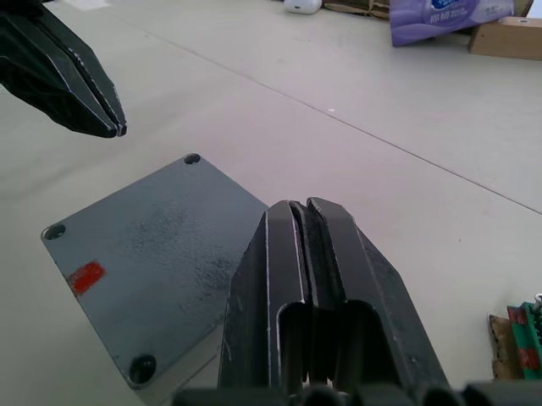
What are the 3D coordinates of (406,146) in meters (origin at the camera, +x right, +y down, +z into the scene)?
(0.100, -0.039, 0.246)

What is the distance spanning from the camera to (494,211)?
0.643 feet

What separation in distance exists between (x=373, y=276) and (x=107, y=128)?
0.362ft

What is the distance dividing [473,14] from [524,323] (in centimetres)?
35.4

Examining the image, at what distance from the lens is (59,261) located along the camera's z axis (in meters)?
0.114

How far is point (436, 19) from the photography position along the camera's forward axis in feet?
1.210

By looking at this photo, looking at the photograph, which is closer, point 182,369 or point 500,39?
point 182,369

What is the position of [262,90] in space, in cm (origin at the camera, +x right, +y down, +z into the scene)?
(-0.8, -10.4, 31.9)

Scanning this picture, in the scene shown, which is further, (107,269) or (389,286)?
(107,269)

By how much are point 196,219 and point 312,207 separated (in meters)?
0.052

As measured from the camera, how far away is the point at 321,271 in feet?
0.214

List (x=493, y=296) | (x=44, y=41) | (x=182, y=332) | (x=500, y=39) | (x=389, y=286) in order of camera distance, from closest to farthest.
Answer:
1. (x=389, y=286)
2. (x=182, y=332)
3. (x=44, y=41)
4. (x=493, y=296)
5. (x=500, y=39)

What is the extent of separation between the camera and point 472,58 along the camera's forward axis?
0.371 meters

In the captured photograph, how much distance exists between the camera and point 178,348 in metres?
0.092

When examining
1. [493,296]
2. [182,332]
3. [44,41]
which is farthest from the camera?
[493,296]

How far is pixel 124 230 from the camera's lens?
12.4cm

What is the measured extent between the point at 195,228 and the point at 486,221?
0.165 metres

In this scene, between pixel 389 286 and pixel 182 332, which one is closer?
pixel 389 286

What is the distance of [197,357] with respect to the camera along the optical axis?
0.328ft

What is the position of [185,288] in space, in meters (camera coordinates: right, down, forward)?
(-0.028, 0.028, 0.106)

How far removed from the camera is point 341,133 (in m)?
0.260

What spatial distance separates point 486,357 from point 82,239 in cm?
16.6

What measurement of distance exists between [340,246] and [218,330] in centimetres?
5.2
